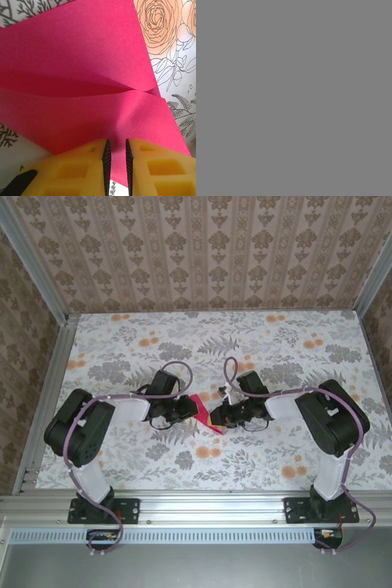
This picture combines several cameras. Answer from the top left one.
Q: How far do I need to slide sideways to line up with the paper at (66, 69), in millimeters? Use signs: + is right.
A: -19
